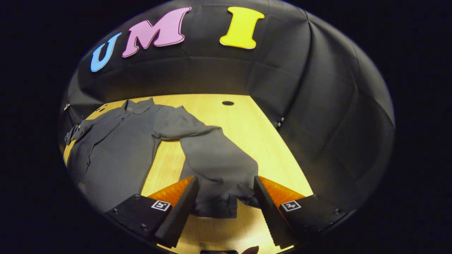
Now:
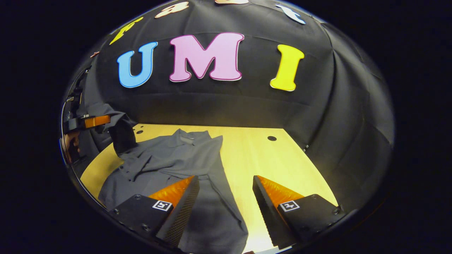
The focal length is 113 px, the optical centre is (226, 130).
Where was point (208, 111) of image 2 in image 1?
[156, 79]
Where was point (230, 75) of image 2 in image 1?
[173, 39]
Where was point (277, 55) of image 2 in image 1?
[227, 16]
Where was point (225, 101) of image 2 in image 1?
[170, 66]
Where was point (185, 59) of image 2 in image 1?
[136, 37]
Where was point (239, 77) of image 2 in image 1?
[182, 39]
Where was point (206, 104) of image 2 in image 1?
[154, 72]
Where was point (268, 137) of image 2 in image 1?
[223, 102]
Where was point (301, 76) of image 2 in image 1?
[263, 35]
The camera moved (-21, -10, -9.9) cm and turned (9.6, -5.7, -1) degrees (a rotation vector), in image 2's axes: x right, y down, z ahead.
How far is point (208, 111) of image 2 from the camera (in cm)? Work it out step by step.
Same point in image 1: (156, 79)
Lens distortion: too large to triangulate
Depth by eye: about 63.7 cm
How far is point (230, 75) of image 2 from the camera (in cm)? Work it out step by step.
Same point in image 1: (173, 39)
Lens distortion: too large to triangulate
Depth by eye: about 48.4 cm
